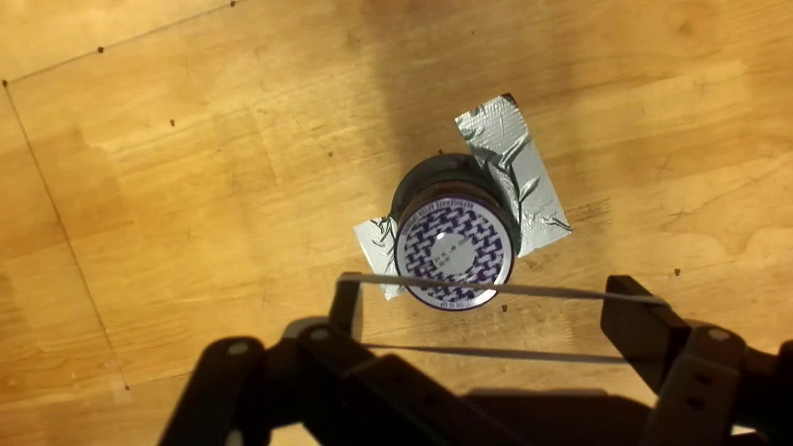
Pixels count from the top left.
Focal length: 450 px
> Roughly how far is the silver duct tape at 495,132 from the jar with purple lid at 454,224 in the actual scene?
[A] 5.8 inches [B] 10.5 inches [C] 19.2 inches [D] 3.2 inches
[A]
